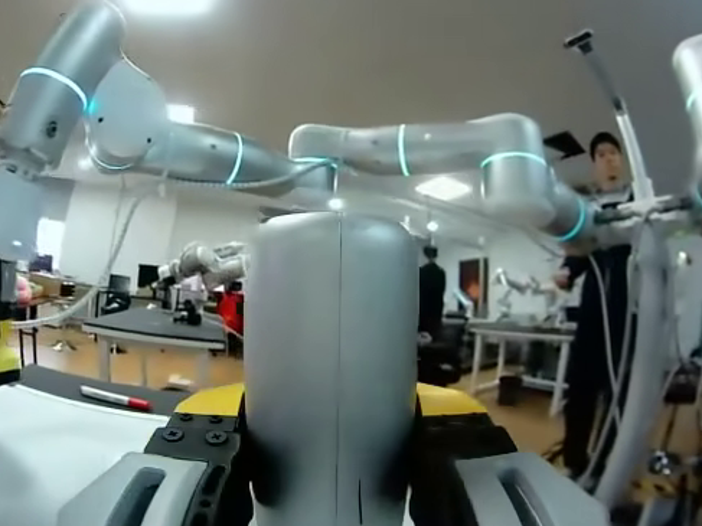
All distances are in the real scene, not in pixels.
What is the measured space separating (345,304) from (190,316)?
70.27 inches

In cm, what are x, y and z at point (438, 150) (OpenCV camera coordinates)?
(15.3, -19.3, 48.7)

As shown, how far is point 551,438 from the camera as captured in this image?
1.587m

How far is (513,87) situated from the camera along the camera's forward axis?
1933mm

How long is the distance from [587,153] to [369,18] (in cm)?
285.5

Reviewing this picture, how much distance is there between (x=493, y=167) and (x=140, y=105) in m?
0.512

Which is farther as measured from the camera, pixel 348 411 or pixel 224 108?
pixel 224 108

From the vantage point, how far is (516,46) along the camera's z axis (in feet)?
4.937

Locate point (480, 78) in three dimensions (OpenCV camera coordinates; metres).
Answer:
(1.038, -1.433, 1.919)

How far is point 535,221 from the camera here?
0.468 meters

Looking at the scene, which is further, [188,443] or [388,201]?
[388,201]

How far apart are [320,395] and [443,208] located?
16.212ft

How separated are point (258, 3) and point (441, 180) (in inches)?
122.93

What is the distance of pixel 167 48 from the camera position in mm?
1536

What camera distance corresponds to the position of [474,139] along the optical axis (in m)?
0.458

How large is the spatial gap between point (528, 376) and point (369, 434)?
3.645 meters

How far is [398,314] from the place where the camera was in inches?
3.14

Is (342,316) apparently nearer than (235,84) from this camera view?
Yes

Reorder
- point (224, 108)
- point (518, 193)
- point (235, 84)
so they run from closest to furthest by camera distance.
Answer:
point (518, 193) < point (235, 84) < point (224, 108)

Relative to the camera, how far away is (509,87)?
1943mm

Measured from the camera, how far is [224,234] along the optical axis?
176.00 inches

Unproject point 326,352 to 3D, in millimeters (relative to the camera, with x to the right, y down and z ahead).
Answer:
(-6, 22, 72)

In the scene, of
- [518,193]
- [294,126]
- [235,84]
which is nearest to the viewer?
[518,193]
